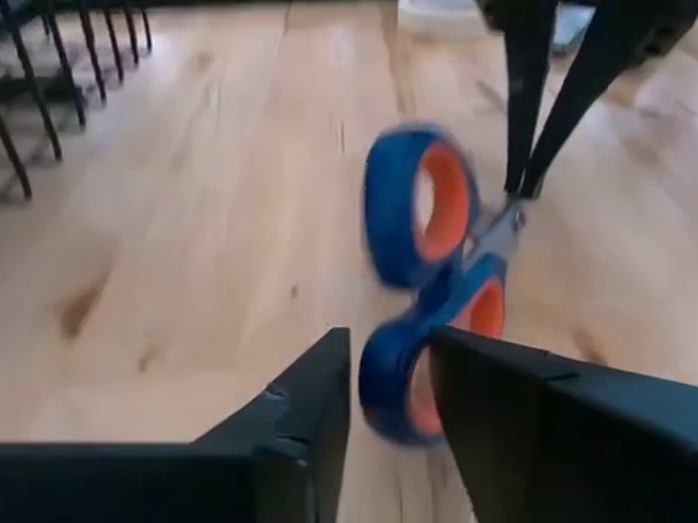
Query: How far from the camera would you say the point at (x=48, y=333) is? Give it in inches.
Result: The point at (x=48, y=333) sits about 6.9 inches away.
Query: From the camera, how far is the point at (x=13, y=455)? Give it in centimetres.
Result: It's 3.4 centimetres away.
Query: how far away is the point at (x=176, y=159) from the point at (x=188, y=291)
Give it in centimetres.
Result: Close to 11.1 centimetres.
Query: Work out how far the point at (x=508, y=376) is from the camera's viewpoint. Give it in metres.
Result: Maybe 0.070 metres.
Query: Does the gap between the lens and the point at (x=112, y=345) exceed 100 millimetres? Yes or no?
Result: yes
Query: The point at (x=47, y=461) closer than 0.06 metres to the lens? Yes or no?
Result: yes
